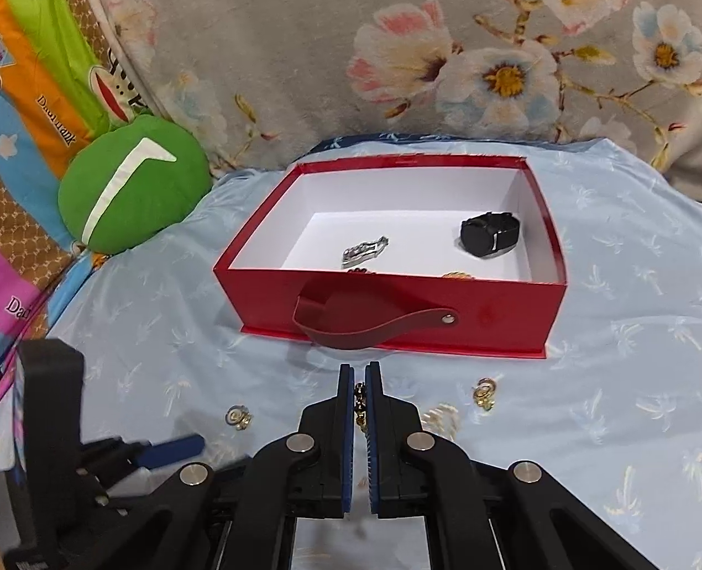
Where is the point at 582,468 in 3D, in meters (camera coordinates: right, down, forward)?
(0.181, 0.144, 0.194)

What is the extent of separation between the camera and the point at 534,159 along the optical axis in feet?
1.559

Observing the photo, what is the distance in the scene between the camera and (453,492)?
60 mm

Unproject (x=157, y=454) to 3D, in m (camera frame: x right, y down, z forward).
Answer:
(-0.136, 0.117, 0.190)

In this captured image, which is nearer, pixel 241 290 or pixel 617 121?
pixel 241 290

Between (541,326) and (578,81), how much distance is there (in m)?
0.442

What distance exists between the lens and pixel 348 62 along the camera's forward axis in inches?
18.74

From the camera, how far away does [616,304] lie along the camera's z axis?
0.981 feet

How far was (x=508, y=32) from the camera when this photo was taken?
1.206ft

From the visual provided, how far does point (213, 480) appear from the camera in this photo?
64 mm

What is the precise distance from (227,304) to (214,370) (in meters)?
0.104

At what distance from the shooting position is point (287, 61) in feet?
1.609

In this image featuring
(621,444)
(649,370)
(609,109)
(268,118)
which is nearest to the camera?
(621,444)

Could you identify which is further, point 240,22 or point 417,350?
point 240,22

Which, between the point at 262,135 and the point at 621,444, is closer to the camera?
the point at 621,444

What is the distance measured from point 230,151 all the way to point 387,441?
0.739 m

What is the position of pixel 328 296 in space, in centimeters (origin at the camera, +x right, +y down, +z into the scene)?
(-2.0, 1.0, 30.1)

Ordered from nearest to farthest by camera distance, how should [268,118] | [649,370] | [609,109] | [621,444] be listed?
[621,444], [649,370], [609,109], [268,118]

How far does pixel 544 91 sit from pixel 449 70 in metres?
0.163

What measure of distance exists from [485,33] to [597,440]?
0.538 meters

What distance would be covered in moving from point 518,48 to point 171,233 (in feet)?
2.306

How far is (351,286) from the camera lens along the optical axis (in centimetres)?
28.5

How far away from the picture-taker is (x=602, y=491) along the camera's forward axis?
17.3cm
